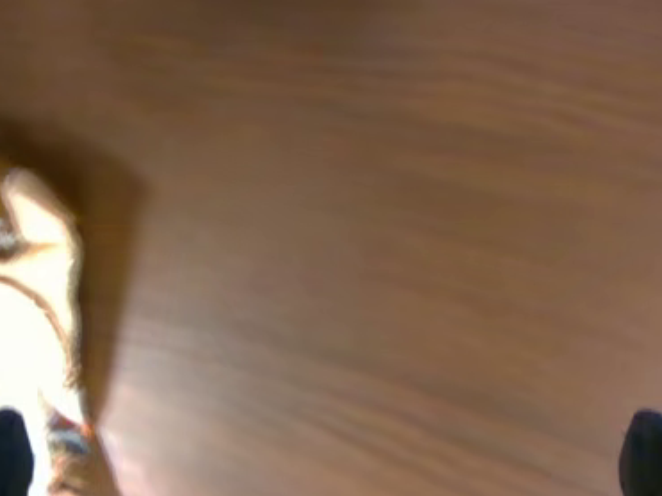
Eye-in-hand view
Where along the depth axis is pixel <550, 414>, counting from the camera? 253 mm.
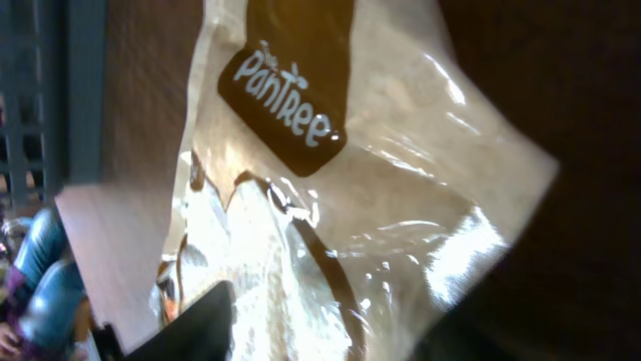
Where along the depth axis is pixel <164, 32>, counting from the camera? 201 mm.
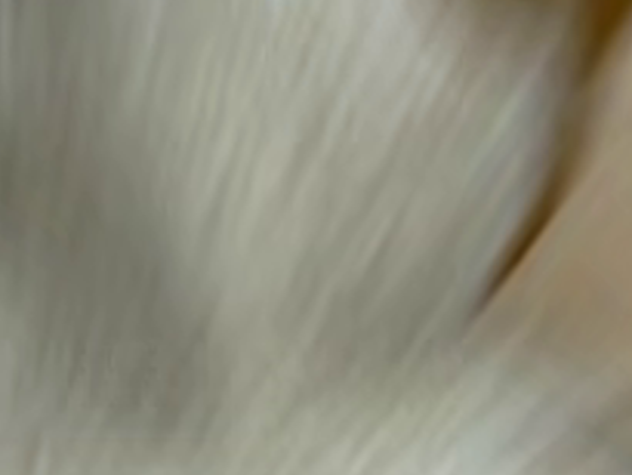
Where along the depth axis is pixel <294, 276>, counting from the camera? 126 mm.
